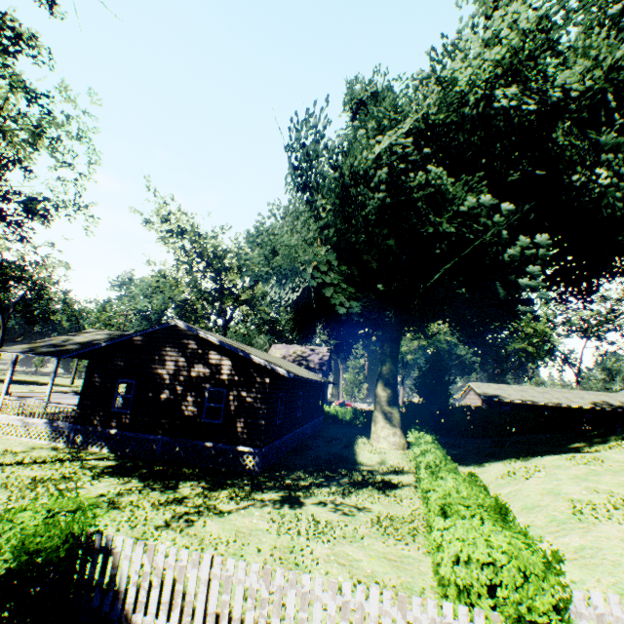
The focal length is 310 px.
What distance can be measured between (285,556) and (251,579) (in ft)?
11.0

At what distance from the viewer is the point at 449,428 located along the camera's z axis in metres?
35.1

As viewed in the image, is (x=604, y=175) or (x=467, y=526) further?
(x=604, y=175)

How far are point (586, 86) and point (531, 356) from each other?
5941 cm

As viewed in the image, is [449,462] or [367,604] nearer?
[367,604]

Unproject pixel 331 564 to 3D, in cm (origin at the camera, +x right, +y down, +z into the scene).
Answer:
(47, 596, 738)

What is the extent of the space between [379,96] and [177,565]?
2381 centimetres

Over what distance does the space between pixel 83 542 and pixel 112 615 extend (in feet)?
4.17

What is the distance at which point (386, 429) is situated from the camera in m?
21.2

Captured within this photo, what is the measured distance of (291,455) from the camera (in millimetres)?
18125

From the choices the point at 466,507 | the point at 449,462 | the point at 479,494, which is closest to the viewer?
the point at 466,507

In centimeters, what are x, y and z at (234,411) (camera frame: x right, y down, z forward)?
(-367, 473, 1477)

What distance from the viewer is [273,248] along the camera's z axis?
21.0 meters

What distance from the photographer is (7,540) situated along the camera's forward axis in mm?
4121

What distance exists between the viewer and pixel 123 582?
4.91 metres

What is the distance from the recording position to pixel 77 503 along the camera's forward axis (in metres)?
5.34

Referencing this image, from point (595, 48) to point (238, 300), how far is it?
109ft

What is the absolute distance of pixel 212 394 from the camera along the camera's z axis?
25.5m

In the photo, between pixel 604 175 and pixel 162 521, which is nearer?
pixel 162 521

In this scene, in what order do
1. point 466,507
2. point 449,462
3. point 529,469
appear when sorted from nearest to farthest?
point 466,507
point 449,462
point 529,469

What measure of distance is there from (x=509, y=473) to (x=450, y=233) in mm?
10654

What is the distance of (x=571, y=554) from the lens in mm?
7363

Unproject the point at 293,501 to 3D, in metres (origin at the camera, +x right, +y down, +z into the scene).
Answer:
(-0.64, 6.75, 11.10)
